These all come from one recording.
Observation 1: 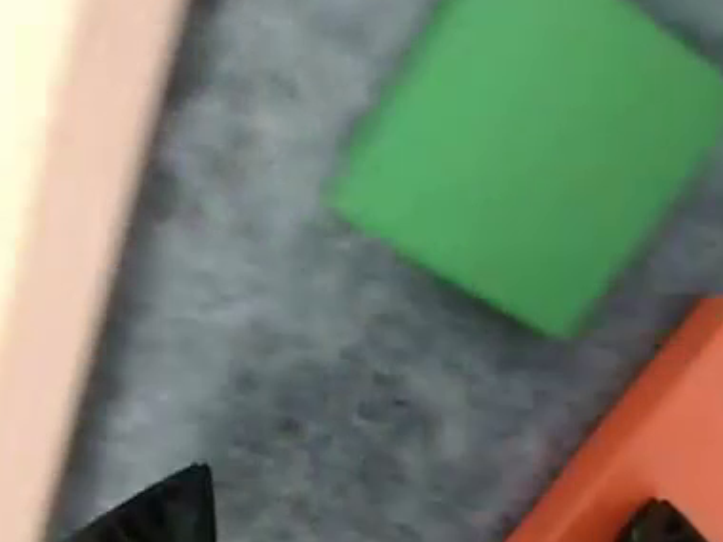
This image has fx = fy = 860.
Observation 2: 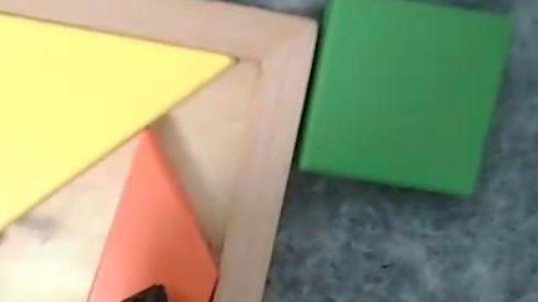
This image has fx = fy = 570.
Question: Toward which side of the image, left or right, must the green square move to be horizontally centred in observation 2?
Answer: left

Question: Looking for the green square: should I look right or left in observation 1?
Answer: right

